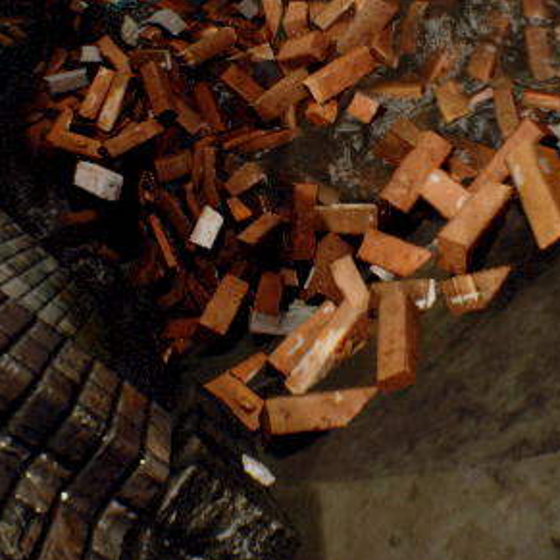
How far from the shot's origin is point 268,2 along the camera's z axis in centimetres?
335

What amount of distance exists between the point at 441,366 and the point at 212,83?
2.00m

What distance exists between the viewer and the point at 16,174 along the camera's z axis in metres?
3.57

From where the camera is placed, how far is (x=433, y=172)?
2211 mm

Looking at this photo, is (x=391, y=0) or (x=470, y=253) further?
(x=391, y=0)

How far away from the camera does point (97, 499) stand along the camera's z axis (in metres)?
1.46

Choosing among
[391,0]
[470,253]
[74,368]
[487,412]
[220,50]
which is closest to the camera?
[487,412]

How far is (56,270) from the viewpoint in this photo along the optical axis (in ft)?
10.9

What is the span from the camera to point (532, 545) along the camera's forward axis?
108 centimetres

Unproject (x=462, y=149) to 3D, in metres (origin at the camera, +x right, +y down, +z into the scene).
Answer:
(0.70, -0.51, 2.28)

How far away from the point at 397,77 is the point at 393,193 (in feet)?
2.03

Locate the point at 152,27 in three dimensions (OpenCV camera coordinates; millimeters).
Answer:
(-724, -1438, 3302)

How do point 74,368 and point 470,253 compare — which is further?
point 470,253

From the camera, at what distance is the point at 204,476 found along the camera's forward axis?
1.38m

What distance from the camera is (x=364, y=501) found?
53.9 inches

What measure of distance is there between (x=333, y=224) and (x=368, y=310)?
45cm

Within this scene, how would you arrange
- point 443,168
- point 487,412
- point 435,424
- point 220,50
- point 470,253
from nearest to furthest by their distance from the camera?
point 487,412, point 435,424, point 470,253, point 443,168, point 220,50

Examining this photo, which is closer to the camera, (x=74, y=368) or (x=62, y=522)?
(x=62, y=522)

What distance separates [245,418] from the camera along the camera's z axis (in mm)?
1870

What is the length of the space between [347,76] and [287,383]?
1.35m

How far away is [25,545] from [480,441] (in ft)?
2.83

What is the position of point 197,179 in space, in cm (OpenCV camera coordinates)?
(-39, -49, 291)

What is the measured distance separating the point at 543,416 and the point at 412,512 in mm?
310
